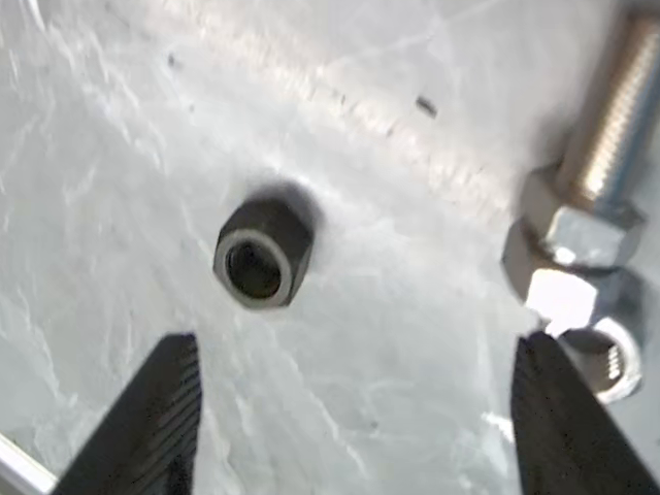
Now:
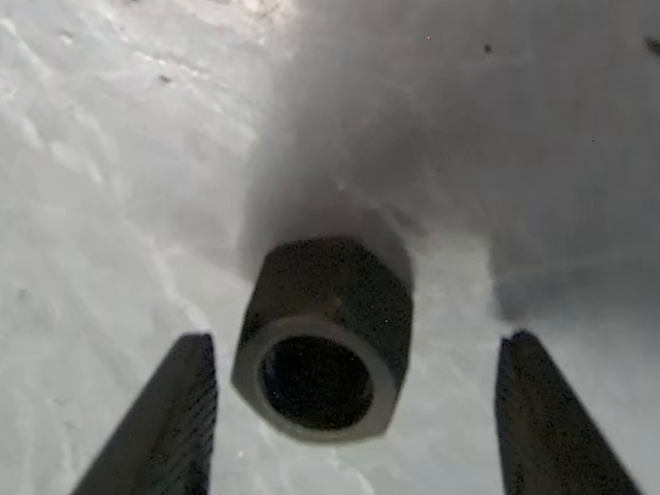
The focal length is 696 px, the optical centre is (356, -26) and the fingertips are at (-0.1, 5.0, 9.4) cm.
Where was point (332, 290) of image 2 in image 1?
[263, 219]
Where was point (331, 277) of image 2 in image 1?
[265, 215]
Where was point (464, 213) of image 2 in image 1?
[338, 189]
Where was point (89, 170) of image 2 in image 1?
[152, 156]
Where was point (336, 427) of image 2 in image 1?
[263, 298]
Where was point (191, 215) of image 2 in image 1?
[202, 184]
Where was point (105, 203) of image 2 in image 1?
[160, 175]
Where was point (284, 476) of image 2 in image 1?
[247, 354]
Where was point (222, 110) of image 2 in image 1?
[218, 126]
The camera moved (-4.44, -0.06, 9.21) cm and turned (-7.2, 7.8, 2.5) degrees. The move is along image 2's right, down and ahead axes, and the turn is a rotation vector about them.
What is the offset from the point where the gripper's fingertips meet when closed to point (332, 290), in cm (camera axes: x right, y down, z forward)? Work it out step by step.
Match in image 1: (263, 219)
Lens distortion: small
With the camera's turn undone = (263, 219) rotated by (7.2, -7.8, -2.5) degrees = (178, 135)
Disparity in y = 135 - 290 = -155 px
Pixels from centre = 135 - (-26) = 161 px
Depth = (focal length * move down - pixels from centre * move ahead) / disparity = (696 * (-0.06) - 161 * 9.21) / (-155) = (-41.76 - 1482.81) / (-155) = -1524.57 / (-155) = 9.8 cm
Right of the camera ~ -0.3 cm
Down from the camera ~ 4.2 cm
From the fingertips = (right, down, depth) - fingertips = (-0.3, 4.2, 9.8) - (-0.1, 5.0, 9.4) = (-0.2, -0.8, 0.4) cm
Would closing now pinch that exact spot? maybe
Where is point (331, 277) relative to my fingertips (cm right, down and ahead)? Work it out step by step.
Match in image 1: (265, 215)
Lens distortion: small
With the camera's turn undone = (265, 215) rotated by (7.2, -7.8, -2.5) degrees = (180, 131)
Disparity in x = 180 - 331 = -151 px
Pixels from centre = 180 - 356 = -176 px
Depth = (focal length * move right - pixels from centre * move ahead) / disparity = (696 * (-4.44) - (-176) * 9.21) / (-151) = (-3090.24 - (-1620.96)) / (-151) = -1469.28 / (-151) = 9.7 cm
Right of the camera ~ -0.4 cm
Down from the camera ~ 4.0 cm
From the fingertips = (right, down, depth) - fingertips = (-0.4, 4.0, 9.7) - (-0.1, 5.0, 9.4) = (-0.3, -1.0, 0.3) cm
Would closing now pinch that exact spot? maybe
